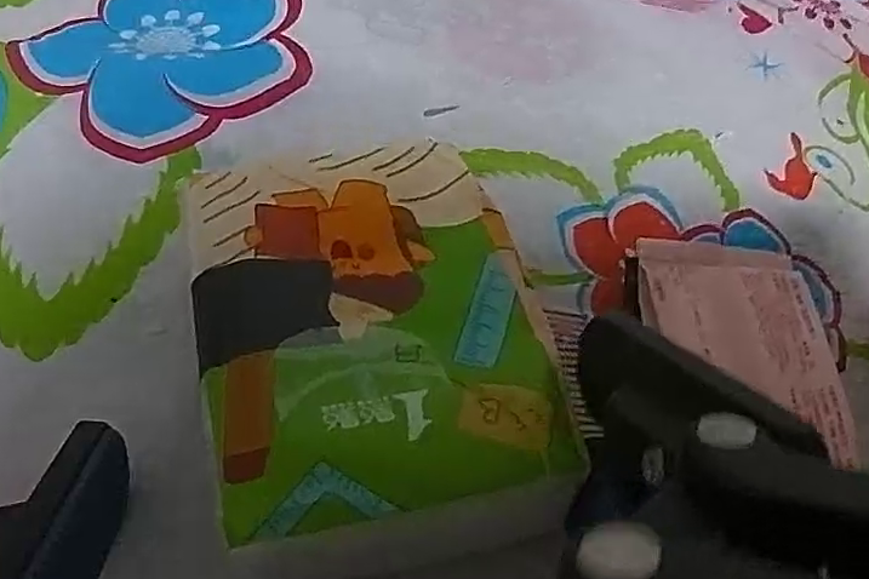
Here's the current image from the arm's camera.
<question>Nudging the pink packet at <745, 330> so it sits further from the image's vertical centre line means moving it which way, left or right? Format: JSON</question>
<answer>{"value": "right"}</answer>
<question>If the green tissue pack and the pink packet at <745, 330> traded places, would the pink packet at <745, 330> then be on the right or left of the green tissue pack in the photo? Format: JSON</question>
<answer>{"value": "left"}</answer>
